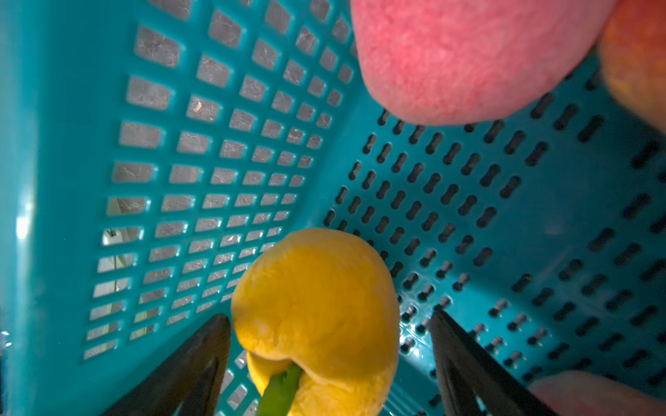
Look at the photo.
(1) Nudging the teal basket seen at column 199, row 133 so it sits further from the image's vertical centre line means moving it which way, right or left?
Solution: left
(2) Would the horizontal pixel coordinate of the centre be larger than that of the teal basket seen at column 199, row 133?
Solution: yes
